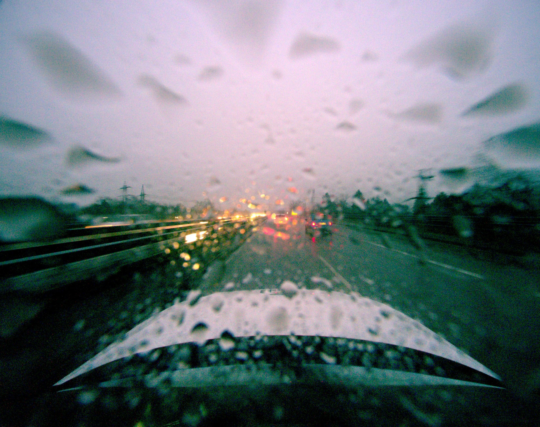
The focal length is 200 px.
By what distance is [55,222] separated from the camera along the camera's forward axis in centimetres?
1653

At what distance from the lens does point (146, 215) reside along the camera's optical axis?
1625cm

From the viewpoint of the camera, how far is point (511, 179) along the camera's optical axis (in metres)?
13.9

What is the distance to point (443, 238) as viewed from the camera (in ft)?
34.9

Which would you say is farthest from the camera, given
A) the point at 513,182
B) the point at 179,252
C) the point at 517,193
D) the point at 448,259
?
the point at 517,193

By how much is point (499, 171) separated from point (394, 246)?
46.5 feet

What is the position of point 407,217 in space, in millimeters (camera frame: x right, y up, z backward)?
(11043, -459, -16718)

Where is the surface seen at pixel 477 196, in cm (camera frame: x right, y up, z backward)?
(1673, 126, -1657)

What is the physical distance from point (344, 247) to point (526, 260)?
775cm

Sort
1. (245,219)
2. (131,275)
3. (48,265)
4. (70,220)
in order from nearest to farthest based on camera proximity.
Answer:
(48,265), (131,275), (70,220), (245,219)

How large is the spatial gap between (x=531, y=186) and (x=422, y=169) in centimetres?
779

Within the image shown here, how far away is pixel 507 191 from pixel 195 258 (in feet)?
75.2

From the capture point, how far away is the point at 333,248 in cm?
1349

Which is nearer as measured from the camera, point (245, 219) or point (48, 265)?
point (48, 265)

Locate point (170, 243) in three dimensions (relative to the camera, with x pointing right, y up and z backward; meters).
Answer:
(-4.19, -1.25, -8.15)

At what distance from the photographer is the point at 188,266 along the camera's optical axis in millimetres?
5588

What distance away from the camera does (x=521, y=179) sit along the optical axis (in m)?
16.1

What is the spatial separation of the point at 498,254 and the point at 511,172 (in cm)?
1300

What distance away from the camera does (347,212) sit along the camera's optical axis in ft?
44.3

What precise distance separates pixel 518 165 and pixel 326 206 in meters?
14.1

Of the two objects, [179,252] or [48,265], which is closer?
[48,265]

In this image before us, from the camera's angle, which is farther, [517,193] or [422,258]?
[517,193]

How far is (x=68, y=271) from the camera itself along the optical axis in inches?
163
